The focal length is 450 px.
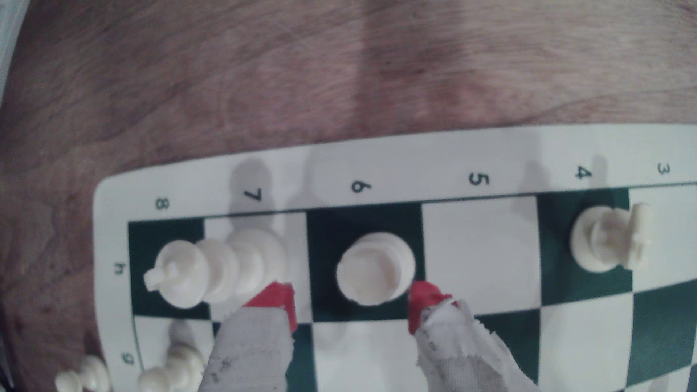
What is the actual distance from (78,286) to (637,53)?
0.26 metres

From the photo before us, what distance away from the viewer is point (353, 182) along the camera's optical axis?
0.15m

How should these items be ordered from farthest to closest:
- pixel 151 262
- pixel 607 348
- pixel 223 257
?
pixel 151 262
pixel 607 348
pixel 223 257

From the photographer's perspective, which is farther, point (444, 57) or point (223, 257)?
point (444, 57)

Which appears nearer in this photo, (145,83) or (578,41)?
(578,41)

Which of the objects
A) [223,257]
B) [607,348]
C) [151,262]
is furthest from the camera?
[151,262]

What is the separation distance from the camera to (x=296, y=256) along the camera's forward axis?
146 mm

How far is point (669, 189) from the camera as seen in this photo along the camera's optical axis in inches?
5.16

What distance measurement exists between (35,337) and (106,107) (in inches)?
5.10

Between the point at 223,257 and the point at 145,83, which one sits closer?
the point at 223,257

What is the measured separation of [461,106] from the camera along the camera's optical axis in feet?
0.47

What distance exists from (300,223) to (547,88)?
97 mm

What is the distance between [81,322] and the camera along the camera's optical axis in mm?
156

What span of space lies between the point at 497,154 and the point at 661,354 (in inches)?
4.12

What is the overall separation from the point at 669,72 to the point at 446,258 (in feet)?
0.41

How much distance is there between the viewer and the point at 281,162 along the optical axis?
0.15 meters

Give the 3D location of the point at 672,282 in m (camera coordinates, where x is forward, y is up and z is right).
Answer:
(0.128, -0.029, 0.116)

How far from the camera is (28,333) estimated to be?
0.16m

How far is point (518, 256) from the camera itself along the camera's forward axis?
137mm

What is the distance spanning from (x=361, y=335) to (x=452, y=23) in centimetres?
11.3

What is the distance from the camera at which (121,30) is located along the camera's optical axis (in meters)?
0.17

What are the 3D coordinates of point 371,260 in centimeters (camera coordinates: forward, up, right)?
(11.3, -1.4, 0.1)

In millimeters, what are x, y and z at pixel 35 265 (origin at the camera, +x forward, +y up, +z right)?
(163, -31, -168)
